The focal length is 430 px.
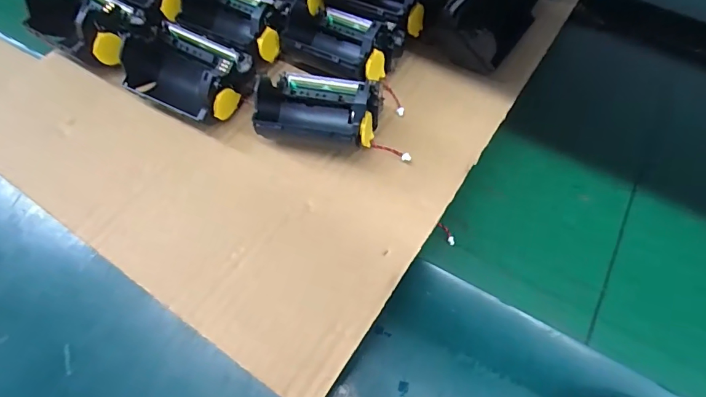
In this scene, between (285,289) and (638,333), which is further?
(638,333)

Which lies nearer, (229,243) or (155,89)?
(229,243)

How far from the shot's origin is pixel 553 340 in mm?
267

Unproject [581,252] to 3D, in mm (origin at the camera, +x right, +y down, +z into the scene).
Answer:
(164, 39, 307)

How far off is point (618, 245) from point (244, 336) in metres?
0.266

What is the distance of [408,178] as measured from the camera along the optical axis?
26.8 cm

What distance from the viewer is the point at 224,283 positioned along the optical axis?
23.3 centimetres

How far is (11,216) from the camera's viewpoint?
30.5cm

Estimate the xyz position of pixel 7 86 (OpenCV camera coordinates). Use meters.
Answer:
(-0.231, -0.075, 0.286)

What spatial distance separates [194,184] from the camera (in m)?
0.256

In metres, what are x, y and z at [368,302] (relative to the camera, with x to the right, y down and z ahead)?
(0.009, 0.057, 0.233)

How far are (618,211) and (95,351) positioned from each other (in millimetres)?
377

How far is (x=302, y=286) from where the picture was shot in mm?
236

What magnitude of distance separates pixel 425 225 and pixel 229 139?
13.5 cm

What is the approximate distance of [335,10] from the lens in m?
0.306

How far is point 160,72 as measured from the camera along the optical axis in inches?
11.46

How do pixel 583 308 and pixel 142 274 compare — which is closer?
pixel 142 274

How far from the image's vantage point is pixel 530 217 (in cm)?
31.9

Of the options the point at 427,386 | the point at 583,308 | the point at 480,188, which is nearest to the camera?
the point at 427,386

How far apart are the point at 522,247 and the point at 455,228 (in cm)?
5.0

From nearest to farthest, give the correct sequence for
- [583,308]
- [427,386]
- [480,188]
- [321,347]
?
1. [321,347]
2. [427,386]
3. [583,308]
4. [480,188]

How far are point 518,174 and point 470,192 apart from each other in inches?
1.70

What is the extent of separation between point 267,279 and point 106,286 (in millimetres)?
132
